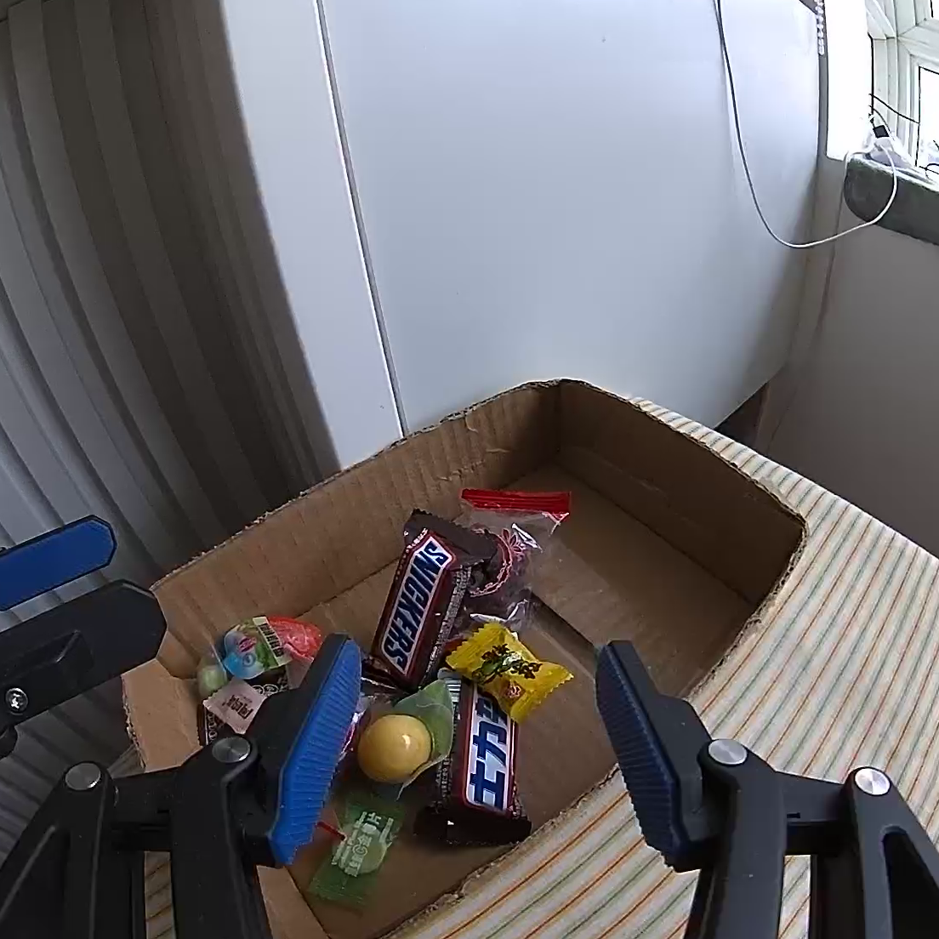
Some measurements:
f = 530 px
The open cardboard box seen at (684, 472) is the target. Which way does the yellow candy have to move in the image to reach it, right or left?
right
To reach the green wrapper, which is stationary, would the open cardboard box seen at (684, 472) move closer to the camera or farther from the camera?
closer
As the camera sees it, how much left or right, up or down, and forward or back does the yellow candy seen at (509, 668) need to travel to get to the green wrapper seen at (361, 849)? Measure in millimetres.
55 millimeters left, 66 millimeters down and 31 millimeters back
what's the camera-frame offset from the open cardboard box seen at (684, 472) to the white cabinet seen at (514, 191) (left/right, up/down, forward/back)? Measure in millimetres.
81 millimeters left, 140 millimeters up and 14 millimeters back
